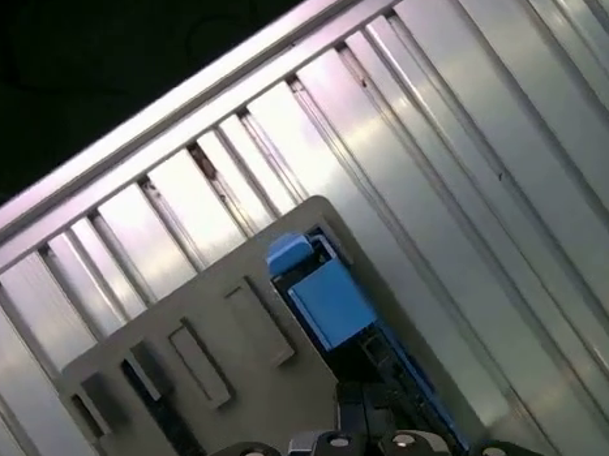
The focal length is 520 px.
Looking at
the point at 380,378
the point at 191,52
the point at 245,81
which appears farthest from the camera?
the point at 191,52

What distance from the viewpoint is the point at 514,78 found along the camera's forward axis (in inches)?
13.33

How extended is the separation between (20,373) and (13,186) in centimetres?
101.1

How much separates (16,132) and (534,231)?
1.224 metres

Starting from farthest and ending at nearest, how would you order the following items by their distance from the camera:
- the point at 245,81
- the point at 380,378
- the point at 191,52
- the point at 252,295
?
the point at 191,52 > the point at 245,81 > the point at 252,295 > the point at 380,378

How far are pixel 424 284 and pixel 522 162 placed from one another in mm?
105

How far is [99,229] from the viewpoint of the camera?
352 millimetres

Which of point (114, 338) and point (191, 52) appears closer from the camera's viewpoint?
point (114, 338)

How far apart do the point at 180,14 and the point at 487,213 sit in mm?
1060

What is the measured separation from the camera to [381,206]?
344 mm

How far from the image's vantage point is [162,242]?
1.140 ft

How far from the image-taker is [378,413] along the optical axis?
14.0 cm

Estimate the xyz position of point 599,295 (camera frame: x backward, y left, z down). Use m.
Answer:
(-0.335, -0.196, 0.045)

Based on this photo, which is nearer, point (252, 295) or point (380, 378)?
point (380, 378)

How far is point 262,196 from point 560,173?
0.200m

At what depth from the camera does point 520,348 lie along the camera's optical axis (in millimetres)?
337

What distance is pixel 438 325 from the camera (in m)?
0.338

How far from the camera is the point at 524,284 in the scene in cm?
33.7

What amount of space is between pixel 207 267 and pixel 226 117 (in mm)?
100

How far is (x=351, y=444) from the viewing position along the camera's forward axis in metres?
0.113

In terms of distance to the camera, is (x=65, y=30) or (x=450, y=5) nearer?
(x=450, y=5)

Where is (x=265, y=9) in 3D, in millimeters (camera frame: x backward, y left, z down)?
(-1177, 90, -504)

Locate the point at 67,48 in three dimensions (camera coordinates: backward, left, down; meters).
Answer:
(-1.208, 0.552, -0.418)
